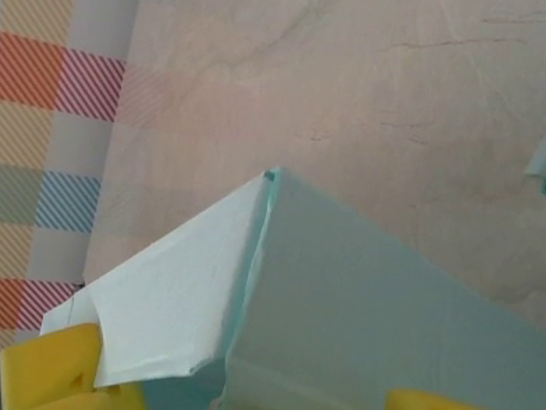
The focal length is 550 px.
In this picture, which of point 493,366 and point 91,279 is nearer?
point 493,366

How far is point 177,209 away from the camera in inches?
17.55

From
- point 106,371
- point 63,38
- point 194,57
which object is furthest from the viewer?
point 63,38

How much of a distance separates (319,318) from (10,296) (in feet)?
2.660

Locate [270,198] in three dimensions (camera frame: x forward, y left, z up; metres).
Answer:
(0.109, 0.001, 0.001)

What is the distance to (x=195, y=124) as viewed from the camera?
435mm

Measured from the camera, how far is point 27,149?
743mm

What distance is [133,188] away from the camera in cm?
58.5

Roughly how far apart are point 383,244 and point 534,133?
7.6 centimetres

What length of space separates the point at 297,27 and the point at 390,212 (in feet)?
0.461

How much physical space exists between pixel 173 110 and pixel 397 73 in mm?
306

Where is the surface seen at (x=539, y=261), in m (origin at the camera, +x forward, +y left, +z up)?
(0.160, -0.076, -0.016)

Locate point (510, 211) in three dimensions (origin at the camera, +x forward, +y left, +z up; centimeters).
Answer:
(17.1, -7.2, -0.2)

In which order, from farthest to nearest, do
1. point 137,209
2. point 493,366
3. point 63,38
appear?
point 63,38 → point 137,209 → point 493,366

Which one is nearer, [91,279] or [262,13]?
[262,13]

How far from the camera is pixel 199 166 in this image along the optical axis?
0.412 m

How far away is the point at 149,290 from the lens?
14.8 cm

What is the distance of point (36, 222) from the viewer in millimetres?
780

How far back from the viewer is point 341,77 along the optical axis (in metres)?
0.261

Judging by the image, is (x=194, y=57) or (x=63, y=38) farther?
(x=63, y=38)

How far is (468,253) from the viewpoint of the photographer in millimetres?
182

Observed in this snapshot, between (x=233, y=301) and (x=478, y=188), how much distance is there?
0.364 feet
